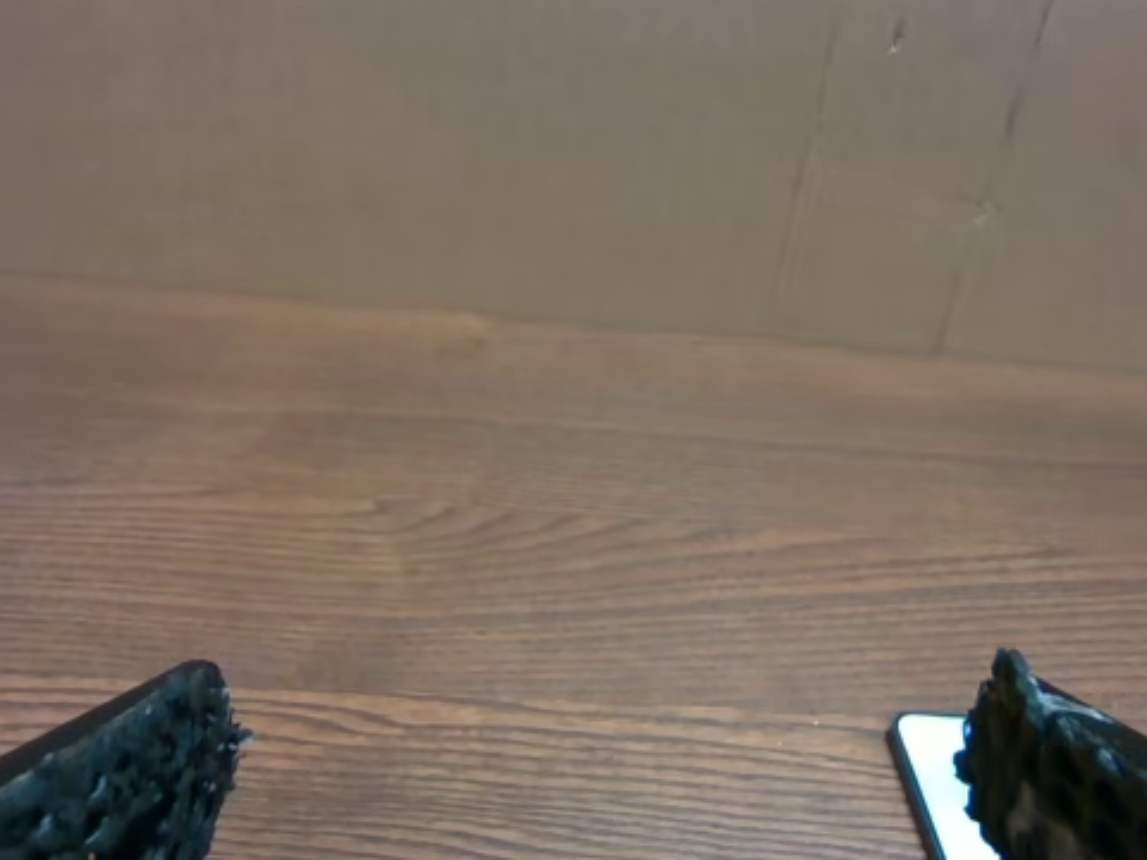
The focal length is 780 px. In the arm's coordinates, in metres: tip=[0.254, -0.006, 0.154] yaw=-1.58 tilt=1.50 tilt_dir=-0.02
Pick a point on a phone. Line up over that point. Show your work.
Phone: at (930, 770)
Where the gripper would land: below the image
Error right in the image ≈ 0.138 m
Error up in the image ≈ 0.117 m
Image right, in the arm's axes = (cos(yaw), sin(yaw)) = (cos(-1.58), sin(-1.58)) = (-0.009, -1.000)
Image up, in the arm's axes = (-sin(yaw), cos(yaw)) = (1.000, -0.009)
Move = error right × image right + error up × image up = 0.138 × (-0.009, -1.000) + 0.117 × (1.000, -0.009) = (0.116, -0.139) m
Goal = tip + move = (0.254, -0.006) + (0.116, -0.139) = (0.370, -0.145) m
Length of the move = √(0.116² + (-0.139)²) = 0.181 m
Already lined up (within 0.02 m)? 0.181 ≥ 0.02, so no
